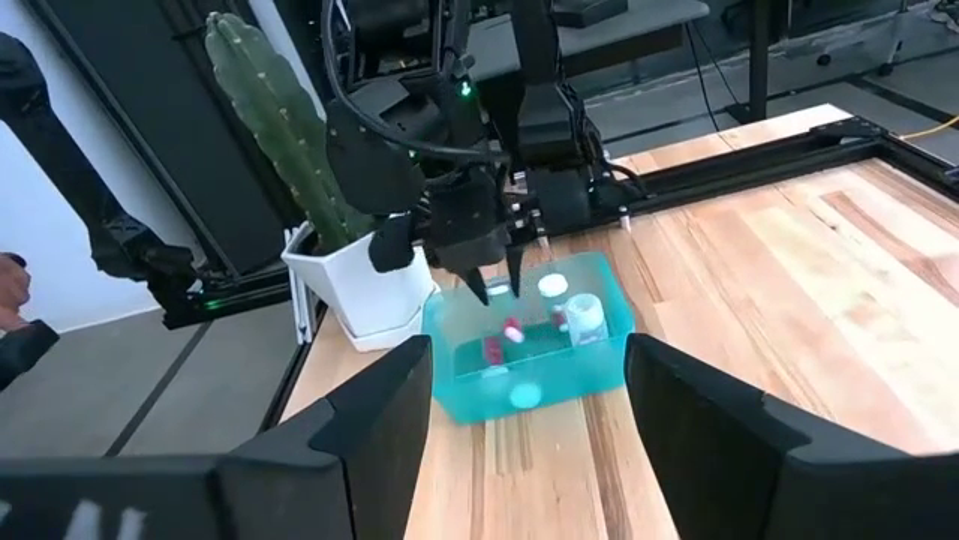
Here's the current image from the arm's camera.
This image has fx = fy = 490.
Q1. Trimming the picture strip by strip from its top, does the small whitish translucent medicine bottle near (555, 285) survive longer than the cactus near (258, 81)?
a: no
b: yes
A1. b

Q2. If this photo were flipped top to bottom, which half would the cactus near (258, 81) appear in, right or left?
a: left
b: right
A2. a

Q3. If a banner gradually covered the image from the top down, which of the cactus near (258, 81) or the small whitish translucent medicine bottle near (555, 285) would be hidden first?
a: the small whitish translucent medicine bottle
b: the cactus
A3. b

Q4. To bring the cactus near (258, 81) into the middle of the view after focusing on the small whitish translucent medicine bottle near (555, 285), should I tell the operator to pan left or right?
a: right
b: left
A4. b

